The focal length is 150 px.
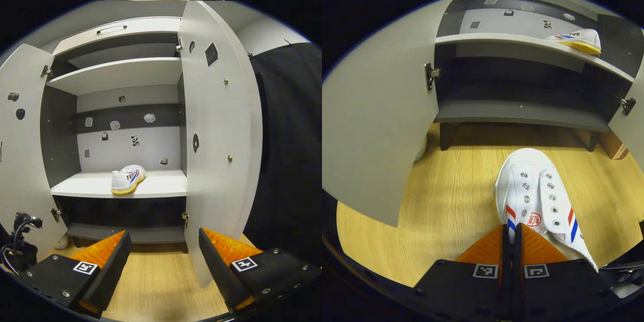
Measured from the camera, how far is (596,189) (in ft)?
0.875

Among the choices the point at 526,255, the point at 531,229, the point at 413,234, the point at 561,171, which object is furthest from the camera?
the point at 561,171

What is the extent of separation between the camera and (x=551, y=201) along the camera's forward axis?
13.9 centimetres

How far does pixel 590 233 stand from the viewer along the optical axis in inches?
7.80

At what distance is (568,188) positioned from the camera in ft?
0.908

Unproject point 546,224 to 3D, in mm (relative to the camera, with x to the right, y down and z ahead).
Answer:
(60, 73, 120)

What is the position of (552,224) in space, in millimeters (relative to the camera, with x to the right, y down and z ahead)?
(67, 73, 118)

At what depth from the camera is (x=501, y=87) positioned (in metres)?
0.335

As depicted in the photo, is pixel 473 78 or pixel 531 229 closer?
pixel 531 229

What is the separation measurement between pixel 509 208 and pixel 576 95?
0.466 m

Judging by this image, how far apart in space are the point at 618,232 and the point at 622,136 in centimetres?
26.3

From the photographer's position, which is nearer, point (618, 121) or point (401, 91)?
point (401, 91)

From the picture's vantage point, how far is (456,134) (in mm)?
396

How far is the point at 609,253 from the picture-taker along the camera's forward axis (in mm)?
151

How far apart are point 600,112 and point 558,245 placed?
0.404 meters

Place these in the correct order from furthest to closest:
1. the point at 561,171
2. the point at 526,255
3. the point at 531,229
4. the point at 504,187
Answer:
the point at 561,171
the point at 504,187
the point at 531,229
the point at 526,255

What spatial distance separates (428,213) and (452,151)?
0.176 metres

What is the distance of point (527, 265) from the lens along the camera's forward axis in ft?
0.191

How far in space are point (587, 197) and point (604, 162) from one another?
0.168m

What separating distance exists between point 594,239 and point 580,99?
17.40 inches

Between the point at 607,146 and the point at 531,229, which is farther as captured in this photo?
the point at 607,146

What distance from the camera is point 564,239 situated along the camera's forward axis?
101 mm

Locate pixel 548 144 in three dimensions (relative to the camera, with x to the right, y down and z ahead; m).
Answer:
(0.181, -0.053, 0.367)
